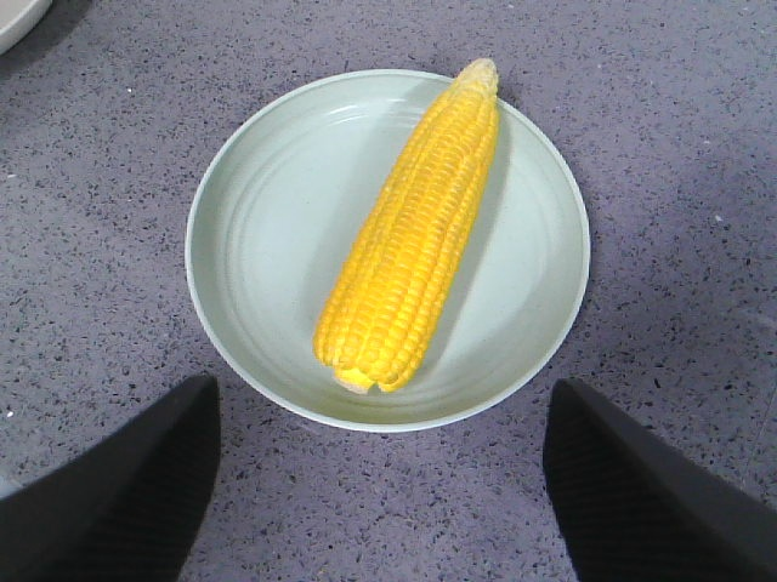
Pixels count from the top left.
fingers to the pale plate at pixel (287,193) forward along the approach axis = 21.6 centimetres
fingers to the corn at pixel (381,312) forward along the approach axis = 12.9 centimetres
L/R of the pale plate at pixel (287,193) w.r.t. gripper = left
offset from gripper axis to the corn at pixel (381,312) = 0.1 centimetres to the left and 3.7 centimetres down
